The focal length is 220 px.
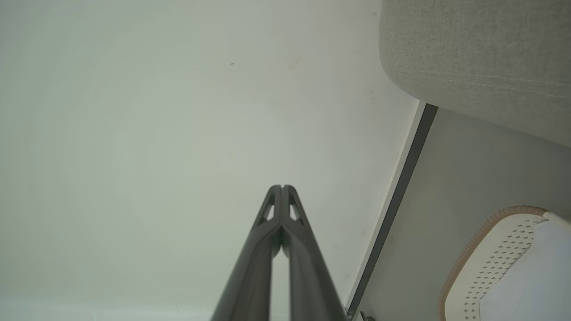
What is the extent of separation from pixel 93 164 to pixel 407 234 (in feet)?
3.40

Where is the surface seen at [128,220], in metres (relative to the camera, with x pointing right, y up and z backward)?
(-0.544, -0.147, -0.739)

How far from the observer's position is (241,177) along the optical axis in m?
0.70

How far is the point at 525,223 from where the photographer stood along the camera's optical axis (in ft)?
1.05

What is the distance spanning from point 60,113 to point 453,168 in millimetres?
1078

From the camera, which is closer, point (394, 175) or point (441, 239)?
point (441, 239)

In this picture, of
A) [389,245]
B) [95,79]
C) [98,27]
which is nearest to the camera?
[98,27]

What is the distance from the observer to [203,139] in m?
0.63

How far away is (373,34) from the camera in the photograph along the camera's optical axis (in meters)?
0.54

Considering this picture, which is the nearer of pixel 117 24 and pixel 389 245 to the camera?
pixel 117 24

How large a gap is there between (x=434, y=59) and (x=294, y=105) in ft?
1.35

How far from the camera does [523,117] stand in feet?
0.56

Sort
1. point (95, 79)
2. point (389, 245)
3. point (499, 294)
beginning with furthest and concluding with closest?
point (389, 245) → point (95, 79) → point (499, 294)

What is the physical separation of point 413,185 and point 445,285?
1.290 feet

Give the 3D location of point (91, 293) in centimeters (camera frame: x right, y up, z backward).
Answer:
(-84.5, -50.6, -89.8)

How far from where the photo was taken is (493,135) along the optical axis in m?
0.47

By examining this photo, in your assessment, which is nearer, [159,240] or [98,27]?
[98,27]

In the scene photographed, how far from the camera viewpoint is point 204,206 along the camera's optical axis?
2.417 ft

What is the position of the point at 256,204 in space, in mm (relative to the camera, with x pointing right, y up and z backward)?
(-101, -93, -750)

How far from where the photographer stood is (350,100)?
61.3 cm

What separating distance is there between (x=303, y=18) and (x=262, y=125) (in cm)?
28.2

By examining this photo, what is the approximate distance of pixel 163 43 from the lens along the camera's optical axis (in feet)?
1.69

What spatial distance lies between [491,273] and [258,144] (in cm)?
60.5
